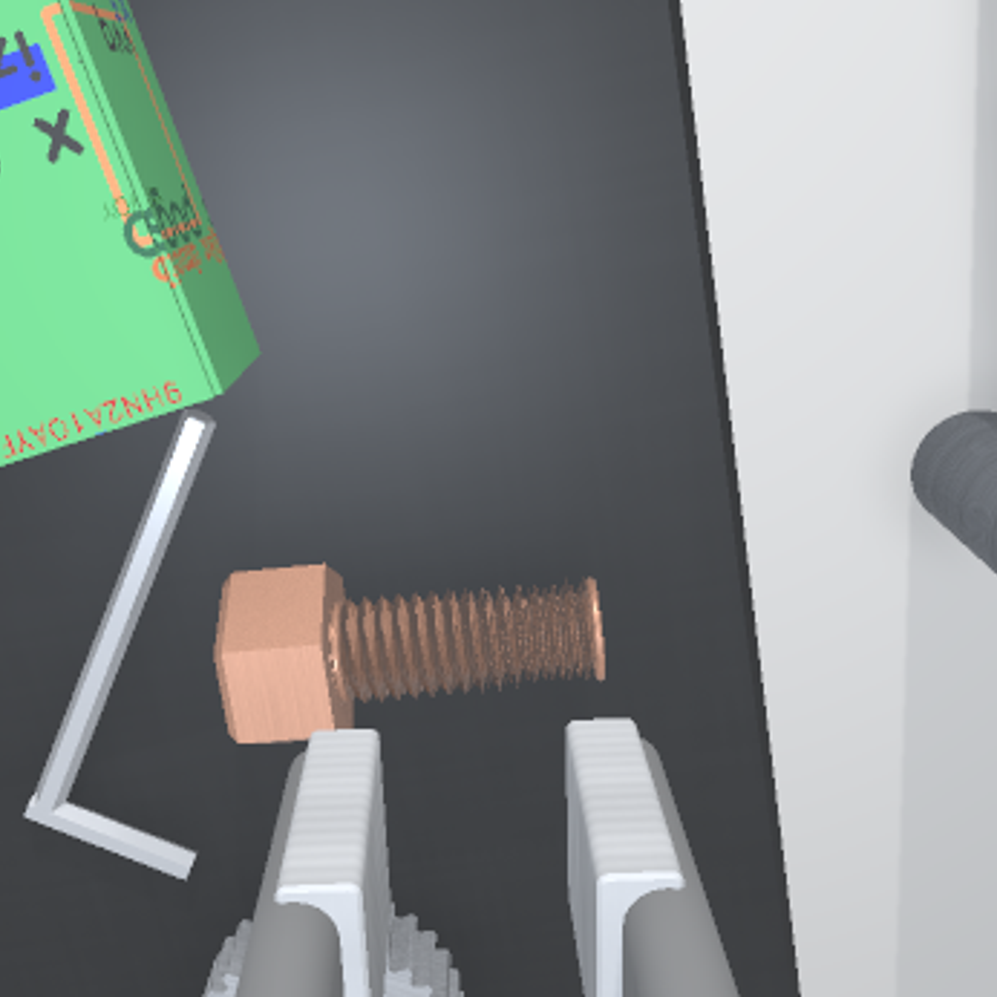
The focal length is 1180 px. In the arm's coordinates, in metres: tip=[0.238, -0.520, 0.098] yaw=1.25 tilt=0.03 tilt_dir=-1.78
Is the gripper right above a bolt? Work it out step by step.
Bolt: pixel (344, 652)
Where the gripper would land: (478, 655)
Gap right in the image ≈ -0.019 m
Gap up in the image ≈ 0.010 m
Image right, in the arm's axes = (cos(yaw), sin(yaw)) = (cos(1.25), sin(1.25)) = (0.315, 0.949)
Image up, in the arm's axes = (-sin(yaw), cos(yaw)) = (-0.949, 0.315)
Move = gap right × image right + gap up × image up = -0.019 × (0.315, 0.949) + 0.010 × (-0.949, 0.315) = (-0.015, -0.015) m
New position = tip + move = (0.238, -0.520) + (-0.015, -0.015) = (0.223, -0.535) m
Length of the move = √((-0.015)² + (-0.015)²) = 0.021 m
Lined up (within 0.02 m)? 0.021 ≥ 0.02, so no
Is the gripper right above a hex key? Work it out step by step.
Hex key: pixel (110, 658)
Where the gripper would land: (478, 655)
Gap right in the image ≈ -0.058 m
Gap up in the image ≈ 0.004 m
Image right, in the arm's axes = (cos(yaw), sin(yaw)) = (cos(1.25), sin(1.25)) = (0.315, 0.949)
Image up, in the arm's axes = (-sin(yaw), cos(yaw)) = (-0.949, 0.315)
Move = gap right × image right + gap up × image up = -0.058 × (0.315, 0.949) + 0.004 × (-0.949, 0.315) = (-0.022, -0.054) m
New position = tip + move = (0.238, -0.520) + (-0.022, -0.054) = (0.216, -0.574) m
Length of the move = √((-0.022)² + (-0.054)²) = 0.058 m
Lined up (within 0.02 m)? 0.058 ≥ 0.02, so no
